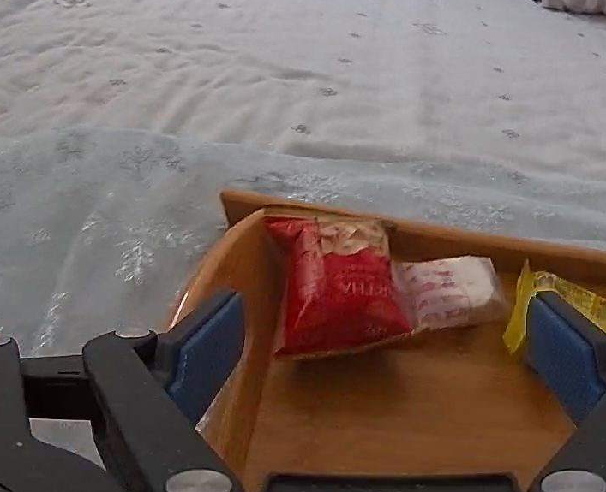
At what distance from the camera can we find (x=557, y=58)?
69.7 cm

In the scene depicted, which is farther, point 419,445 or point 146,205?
point 146,205

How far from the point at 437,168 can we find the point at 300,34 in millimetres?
273

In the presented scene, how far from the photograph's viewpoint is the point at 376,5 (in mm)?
746

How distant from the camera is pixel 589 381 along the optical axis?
0.336 ft

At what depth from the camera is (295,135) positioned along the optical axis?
0.43m

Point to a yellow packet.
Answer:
(591,300)

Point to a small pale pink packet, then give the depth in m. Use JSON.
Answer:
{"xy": [450, 287], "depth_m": 0.286}

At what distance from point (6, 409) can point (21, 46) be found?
518 millimetres

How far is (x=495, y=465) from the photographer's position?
0.757 ft

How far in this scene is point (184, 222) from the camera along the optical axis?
32.3 cm

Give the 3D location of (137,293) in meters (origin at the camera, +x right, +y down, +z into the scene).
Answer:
(-0.075, 0.023, 0.286)

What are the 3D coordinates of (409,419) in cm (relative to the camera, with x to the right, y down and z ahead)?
(4.0, 7.0, 24.7)

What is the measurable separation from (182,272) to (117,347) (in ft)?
0.67

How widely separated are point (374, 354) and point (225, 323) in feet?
0.49

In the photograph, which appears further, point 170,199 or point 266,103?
point 266,103

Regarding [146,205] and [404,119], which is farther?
[404,119]

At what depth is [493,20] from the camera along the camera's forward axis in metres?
0.78

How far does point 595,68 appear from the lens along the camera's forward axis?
0.70 m

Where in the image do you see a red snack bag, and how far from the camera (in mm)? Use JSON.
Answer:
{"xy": [339, 287], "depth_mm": 260}

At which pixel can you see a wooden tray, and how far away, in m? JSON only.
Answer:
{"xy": [411, 411], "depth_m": 0.250}
